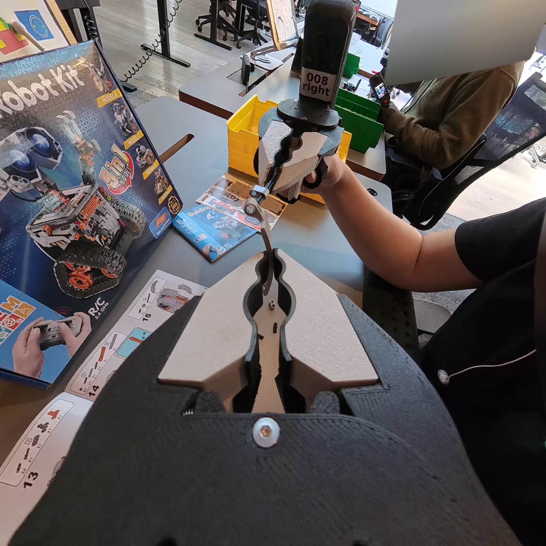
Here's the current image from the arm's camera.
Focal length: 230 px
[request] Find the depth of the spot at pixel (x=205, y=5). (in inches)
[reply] 166.1 in.
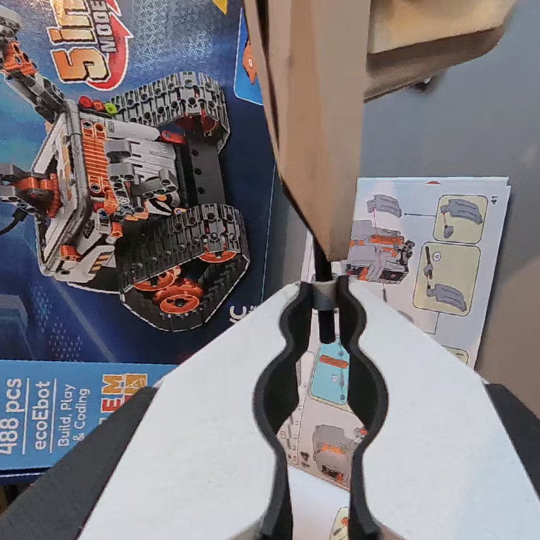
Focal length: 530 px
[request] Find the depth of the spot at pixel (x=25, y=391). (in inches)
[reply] 11.2 in.
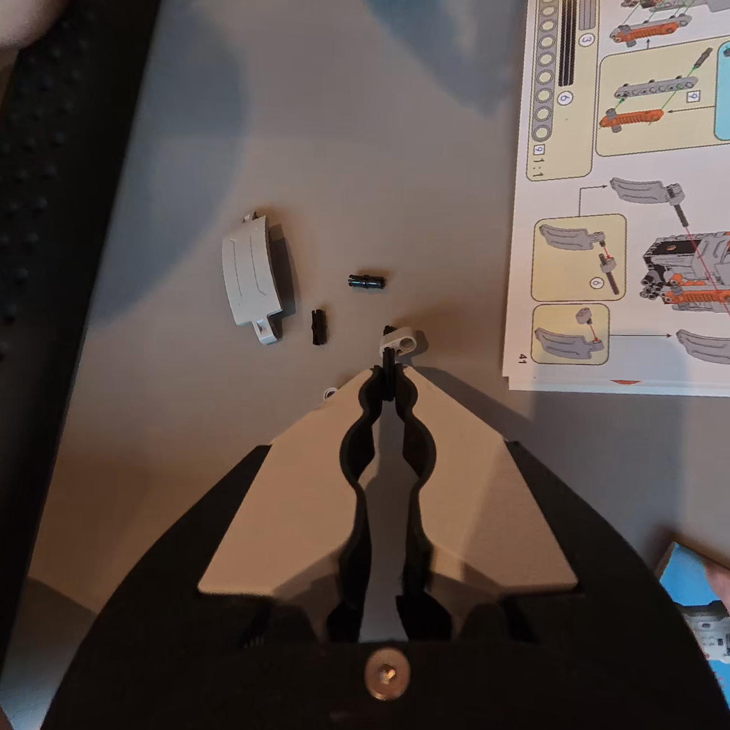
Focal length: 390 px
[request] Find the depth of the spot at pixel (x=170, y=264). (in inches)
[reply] 9.1 in.
